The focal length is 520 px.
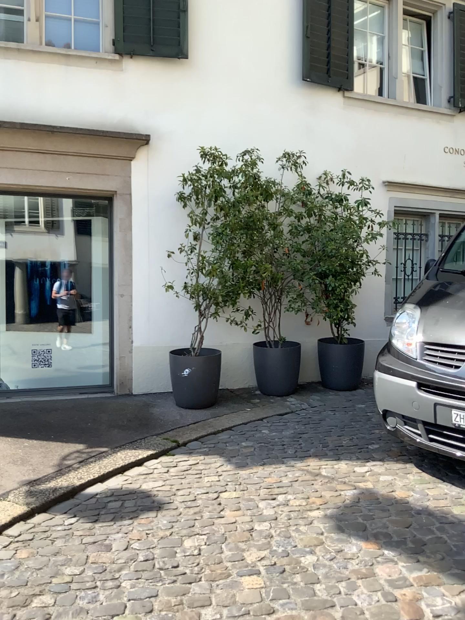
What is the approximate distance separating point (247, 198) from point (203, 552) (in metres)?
3.31

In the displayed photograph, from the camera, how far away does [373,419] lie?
462cm

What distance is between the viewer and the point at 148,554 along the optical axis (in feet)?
8.22

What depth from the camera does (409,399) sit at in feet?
11.3

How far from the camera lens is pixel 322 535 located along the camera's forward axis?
2631 millimetres

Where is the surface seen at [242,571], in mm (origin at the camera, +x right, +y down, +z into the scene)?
(39, 1194, 2338)

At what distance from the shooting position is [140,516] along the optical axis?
9.54 feet

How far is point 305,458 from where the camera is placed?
12.3 feet

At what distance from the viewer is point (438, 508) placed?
9.51ft

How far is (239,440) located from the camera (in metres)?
4.14

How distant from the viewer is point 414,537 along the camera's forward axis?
101 inches

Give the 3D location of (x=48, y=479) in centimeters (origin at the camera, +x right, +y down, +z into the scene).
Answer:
(-121, 112, 337)

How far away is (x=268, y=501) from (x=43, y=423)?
2387 mm

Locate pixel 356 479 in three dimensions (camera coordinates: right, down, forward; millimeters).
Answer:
(791, 1107, 3330)

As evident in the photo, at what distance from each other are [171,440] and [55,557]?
1666 millimetres

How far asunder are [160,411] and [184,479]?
1538 mm
